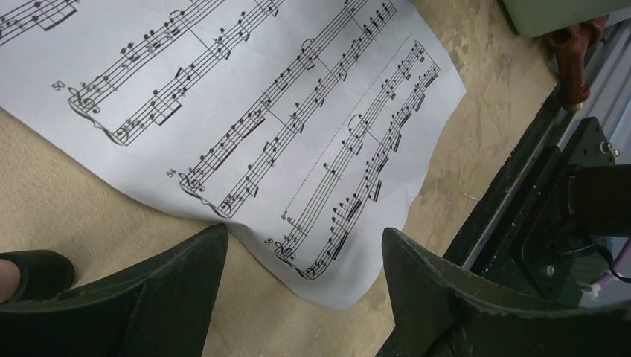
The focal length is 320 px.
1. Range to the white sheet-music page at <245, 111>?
Around 16.2 cm.
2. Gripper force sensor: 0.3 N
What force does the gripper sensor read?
0.3 N
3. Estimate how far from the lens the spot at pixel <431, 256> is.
That's 10.5 cm.
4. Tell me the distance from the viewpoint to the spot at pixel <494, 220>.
It's roughly 26.2 cm from the lens.
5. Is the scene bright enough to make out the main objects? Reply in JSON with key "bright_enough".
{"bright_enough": true}
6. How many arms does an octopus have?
An octopus has eight arms.
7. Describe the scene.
A white page of printed sheet music lies on a tan surface, with its near edge slightly curled. Two dark gripper fingers reach in from the bottom. Dark equipment, a green object and a reddish-brown part are at the right, and part of a black cylindrical object shows at the left.
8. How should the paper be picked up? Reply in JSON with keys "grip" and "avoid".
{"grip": "pinch a raised edge gently", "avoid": "creasing or tearing it"}
